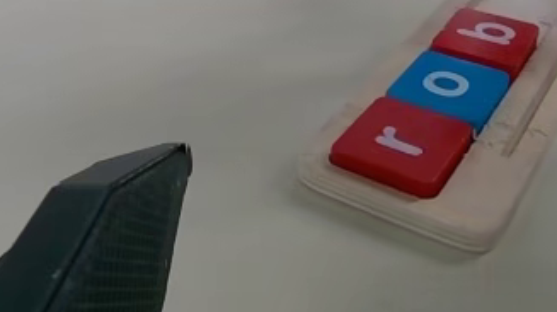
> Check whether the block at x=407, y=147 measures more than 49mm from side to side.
No
